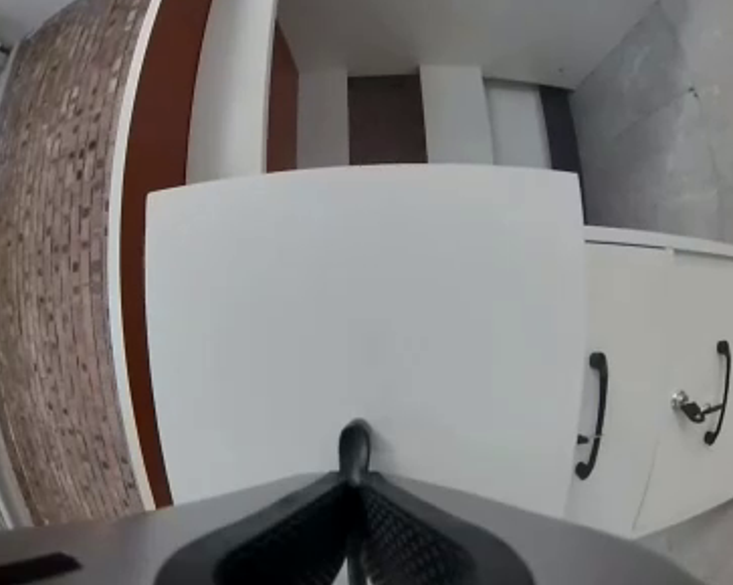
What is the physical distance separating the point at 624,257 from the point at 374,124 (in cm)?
65.2

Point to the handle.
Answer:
[354,446]

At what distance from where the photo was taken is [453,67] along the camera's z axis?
2.152ft

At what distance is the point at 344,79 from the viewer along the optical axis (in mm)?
684

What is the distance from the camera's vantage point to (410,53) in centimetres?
62.6

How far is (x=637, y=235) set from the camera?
0.226 meters

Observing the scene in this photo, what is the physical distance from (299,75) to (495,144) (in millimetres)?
512

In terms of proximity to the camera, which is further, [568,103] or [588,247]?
[568,103]

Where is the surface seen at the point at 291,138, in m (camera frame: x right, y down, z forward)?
(-0.162, -0.344, 0.641)

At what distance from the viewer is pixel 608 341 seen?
222mm

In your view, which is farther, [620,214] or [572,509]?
[620,214]

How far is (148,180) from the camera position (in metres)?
0.210

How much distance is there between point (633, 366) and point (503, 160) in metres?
0.638

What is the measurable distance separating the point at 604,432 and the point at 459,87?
75.0 centimetres

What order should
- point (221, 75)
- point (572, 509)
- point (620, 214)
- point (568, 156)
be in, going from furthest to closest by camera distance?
point (568, 156), point (620, 214), point (221, 75), point (572, 509)

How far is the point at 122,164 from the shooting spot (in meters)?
0.182

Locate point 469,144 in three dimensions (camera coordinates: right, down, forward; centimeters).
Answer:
(23.0, -33.7, 64.8)

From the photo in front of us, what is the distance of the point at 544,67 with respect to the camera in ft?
2.042
